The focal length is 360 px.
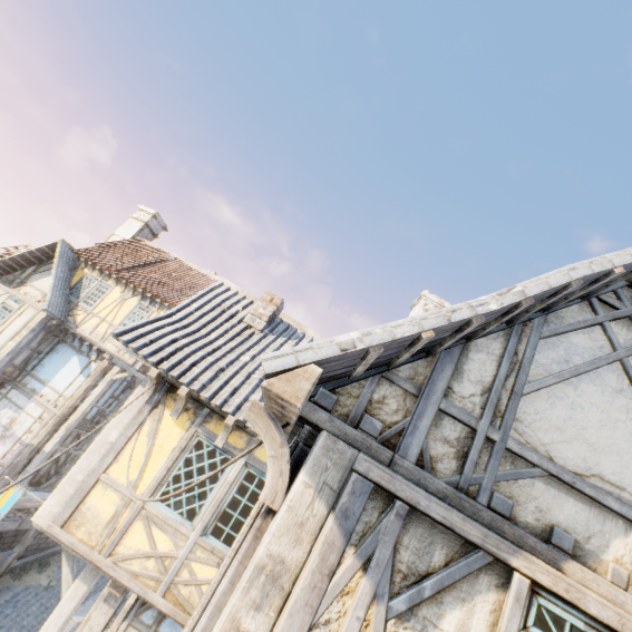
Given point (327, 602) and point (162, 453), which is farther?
point (162, 453)

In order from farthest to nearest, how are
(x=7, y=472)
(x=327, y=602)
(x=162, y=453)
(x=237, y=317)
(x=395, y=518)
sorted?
(x=7, y=472), (x=237, y=317), (x=162, y=453), (x=395, y=518), (x=327, y=602)

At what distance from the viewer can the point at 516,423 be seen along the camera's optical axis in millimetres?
2833

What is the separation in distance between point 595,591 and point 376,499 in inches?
64.7

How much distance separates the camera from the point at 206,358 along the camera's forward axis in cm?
735

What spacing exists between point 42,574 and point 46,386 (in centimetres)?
852

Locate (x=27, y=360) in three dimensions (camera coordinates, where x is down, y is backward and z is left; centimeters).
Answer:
(193, -1563, 1232)

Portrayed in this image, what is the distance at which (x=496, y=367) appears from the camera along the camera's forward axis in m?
3.00

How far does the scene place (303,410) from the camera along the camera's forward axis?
2.65 meters

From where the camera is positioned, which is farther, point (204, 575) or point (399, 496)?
point (204, 575)

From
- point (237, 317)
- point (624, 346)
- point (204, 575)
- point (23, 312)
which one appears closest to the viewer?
point (624, 346)

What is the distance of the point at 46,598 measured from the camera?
1506 cm

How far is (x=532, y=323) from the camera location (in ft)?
10.5

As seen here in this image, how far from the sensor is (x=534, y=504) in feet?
8.56

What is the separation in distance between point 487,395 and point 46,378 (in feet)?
59.4

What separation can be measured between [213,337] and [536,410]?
6.56 m

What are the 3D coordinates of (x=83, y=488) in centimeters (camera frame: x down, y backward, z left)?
(294, -615, 394)

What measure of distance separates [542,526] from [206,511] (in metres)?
5.43

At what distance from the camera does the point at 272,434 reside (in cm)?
258

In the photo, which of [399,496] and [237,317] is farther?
[237,317]

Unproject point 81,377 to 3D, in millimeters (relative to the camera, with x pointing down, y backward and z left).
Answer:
(2626, -15438, 9914)

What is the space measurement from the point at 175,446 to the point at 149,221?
17.9 metres

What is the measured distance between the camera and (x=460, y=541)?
237 cm
